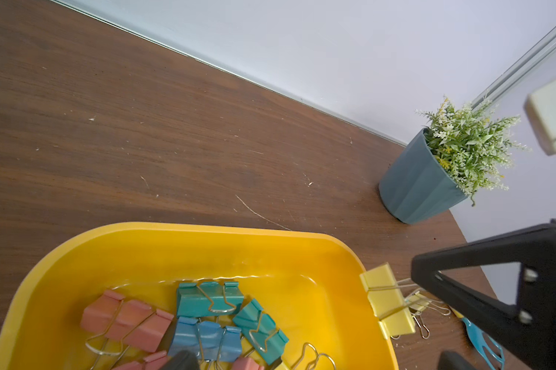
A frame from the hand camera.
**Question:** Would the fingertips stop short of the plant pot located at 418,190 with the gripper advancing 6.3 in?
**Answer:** yes

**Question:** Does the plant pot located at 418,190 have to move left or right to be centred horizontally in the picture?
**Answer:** left

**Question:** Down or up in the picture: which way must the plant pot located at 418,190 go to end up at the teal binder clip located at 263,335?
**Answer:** down

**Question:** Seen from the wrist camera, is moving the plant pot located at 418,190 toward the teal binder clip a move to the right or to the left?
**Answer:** left

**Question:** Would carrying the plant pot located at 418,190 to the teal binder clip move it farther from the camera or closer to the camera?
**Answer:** closer

